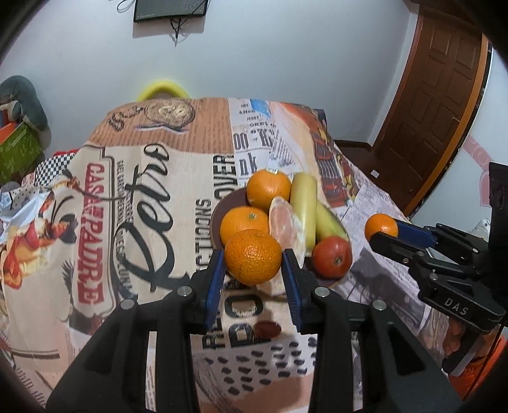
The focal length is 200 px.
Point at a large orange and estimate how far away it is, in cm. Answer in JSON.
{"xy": [253, 254], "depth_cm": 10.8}
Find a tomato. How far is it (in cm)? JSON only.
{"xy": [332, 255], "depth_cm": 19.2}
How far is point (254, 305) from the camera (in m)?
0.192
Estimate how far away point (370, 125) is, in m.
1.774
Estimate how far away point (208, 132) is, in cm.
41.2
